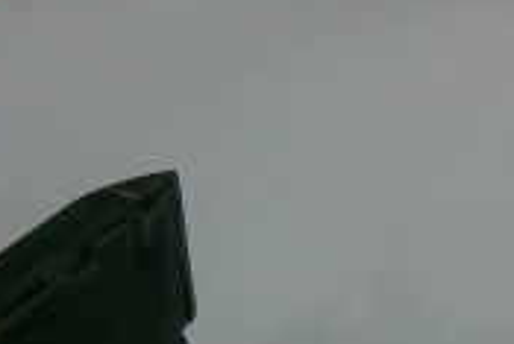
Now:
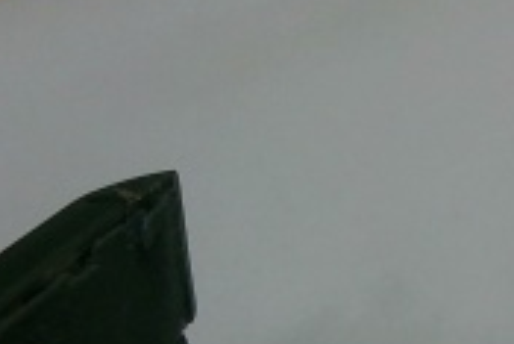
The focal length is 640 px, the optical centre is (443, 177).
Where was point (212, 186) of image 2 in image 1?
[213, 180]
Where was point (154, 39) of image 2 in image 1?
[154, 32]
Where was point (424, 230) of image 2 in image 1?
[425, 226]
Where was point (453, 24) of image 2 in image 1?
[455, 18]
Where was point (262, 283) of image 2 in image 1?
[262, 278]
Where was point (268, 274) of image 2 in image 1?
[268, 269]
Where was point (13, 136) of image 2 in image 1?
[13, 130]
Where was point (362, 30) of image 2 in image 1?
[364, 24]
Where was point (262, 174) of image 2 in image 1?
[263, 169]
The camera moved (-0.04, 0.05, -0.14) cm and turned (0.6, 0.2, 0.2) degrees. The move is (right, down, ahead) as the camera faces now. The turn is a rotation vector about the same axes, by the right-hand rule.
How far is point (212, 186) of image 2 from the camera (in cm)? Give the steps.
Same point in image 1: (213, 180)
Lens distortion: small
With the camera's turn undone = (213, 180) rotated by (-0.6, -0.2, -0.2) degrees = (210, 188)
Parallax in x = 210 - 212 = -2 px, too small to triangulate
Depth by eye: about 22.8 cm
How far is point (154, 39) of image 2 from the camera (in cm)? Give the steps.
Same point in image 1: (154, 32)
Lens distortion: small
With the camera's turn undone = (154, 32) rotated by (-0.6, -0.2, -0.2) degrees = (151, 40)
Parallax in x = 151 - 154 = -3 px, too small to triangulate
Depth by eye: about 30.3 cm
